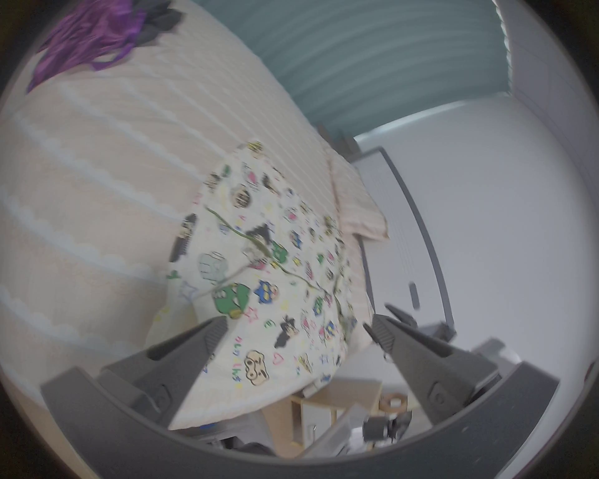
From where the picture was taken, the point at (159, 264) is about 0.14 m away.
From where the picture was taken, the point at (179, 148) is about 0.18 m away.
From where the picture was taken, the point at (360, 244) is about 1.05 m away.
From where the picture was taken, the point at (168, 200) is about 0.16 m away.
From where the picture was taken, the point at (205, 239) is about 0.19 m away.
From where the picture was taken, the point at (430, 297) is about 0.70 m away.
